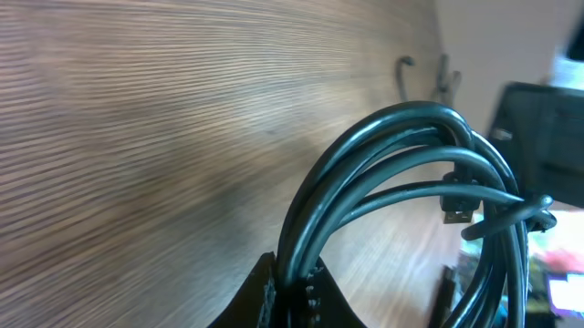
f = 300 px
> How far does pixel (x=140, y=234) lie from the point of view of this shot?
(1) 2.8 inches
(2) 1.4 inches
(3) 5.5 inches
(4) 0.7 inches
(3)
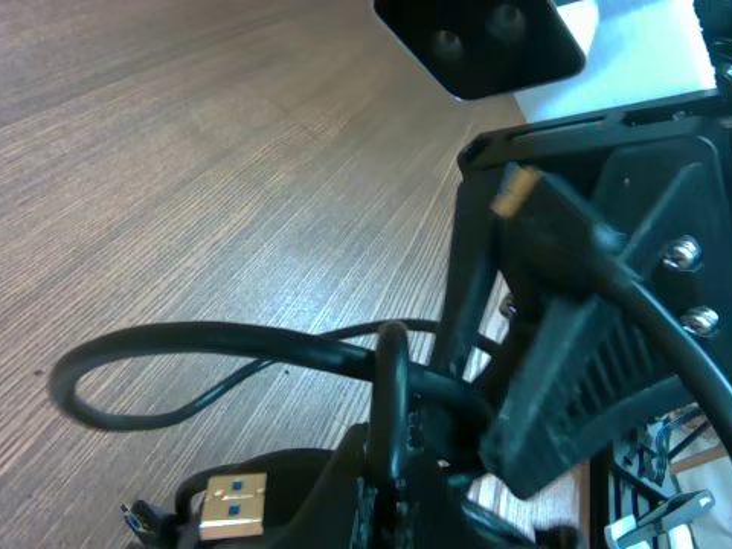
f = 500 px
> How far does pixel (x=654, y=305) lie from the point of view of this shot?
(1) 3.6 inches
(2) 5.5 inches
(1)
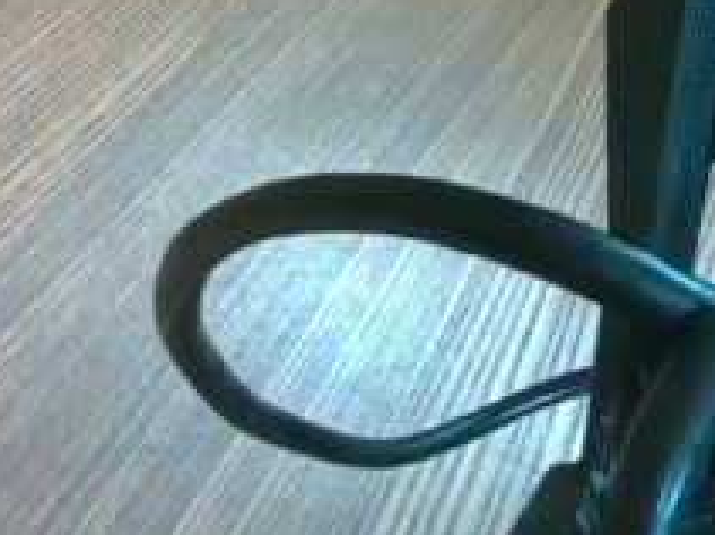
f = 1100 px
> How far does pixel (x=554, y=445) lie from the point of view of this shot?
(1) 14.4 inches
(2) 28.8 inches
(1)
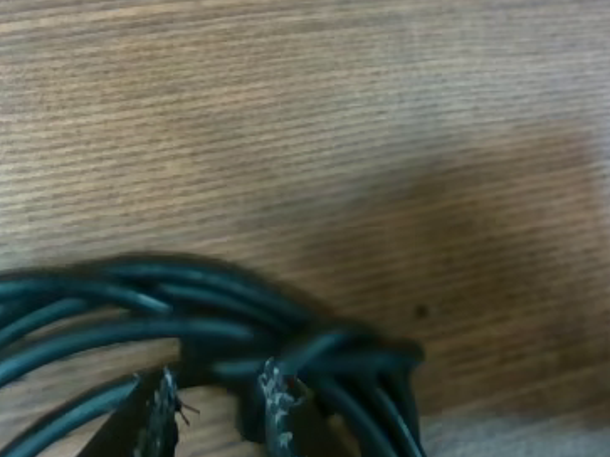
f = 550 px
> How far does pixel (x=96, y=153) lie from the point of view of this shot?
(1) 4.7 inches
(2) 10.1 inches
(1)
